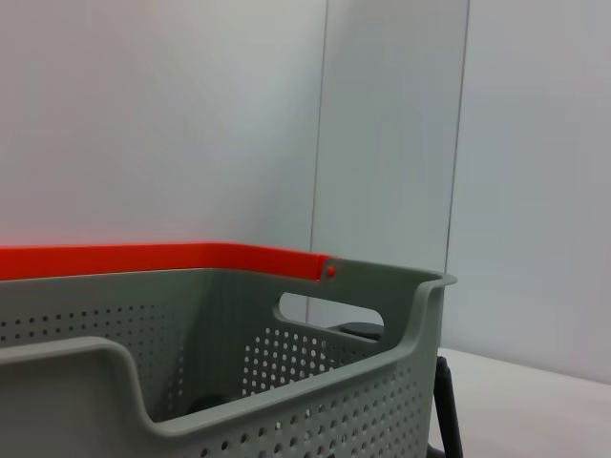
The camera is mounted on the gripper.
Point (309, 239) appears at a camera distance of 688 millimetres.
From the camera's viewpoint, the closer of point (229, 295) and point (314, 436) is point (314, 436).
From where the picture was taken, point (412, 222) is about 878 millimetres away.
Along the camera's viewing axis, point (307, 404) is 270 millimetres out.
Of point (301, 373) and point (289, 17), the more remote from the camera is point (289, 17).
